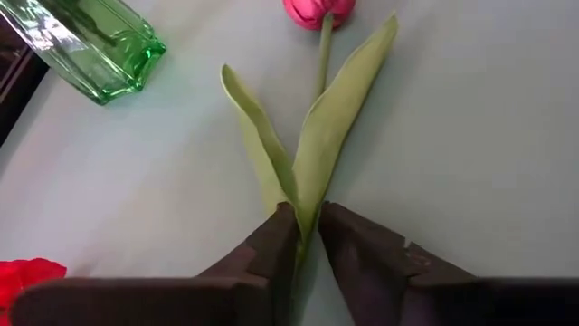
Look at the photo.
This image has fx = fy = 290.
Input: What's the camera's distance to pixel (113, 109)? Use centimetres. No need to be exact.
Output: 18 cm.
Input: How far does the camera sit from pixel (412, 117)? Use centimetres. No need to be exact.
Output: 11 cm.
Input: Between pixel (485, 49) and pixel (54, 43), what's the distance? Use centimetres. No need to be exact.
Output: 21 cm.
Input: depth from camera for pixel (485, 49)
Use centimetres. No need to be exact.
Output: 11 cm.
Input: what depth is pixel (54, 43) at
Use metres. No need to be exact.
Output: 0.16 m.
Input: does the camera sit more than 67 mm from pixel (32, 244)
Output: Yes.
